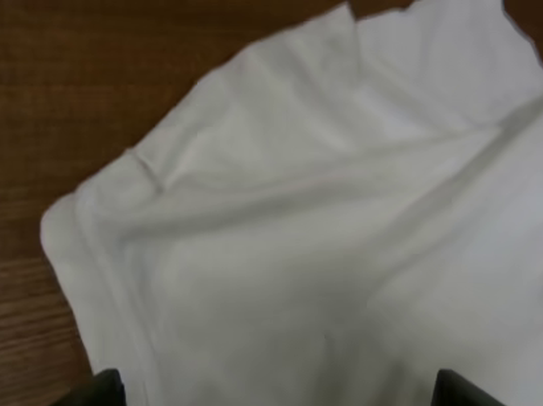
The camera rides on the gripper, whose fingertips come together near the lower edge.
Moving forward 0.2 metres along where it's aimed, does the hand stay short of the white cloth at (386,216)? nope
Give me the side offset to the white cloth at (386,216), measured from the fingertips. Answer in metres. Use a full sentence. The off-center distance of the white cloth at (386,216) from the gripper centerline is 0.049 metres to the right.
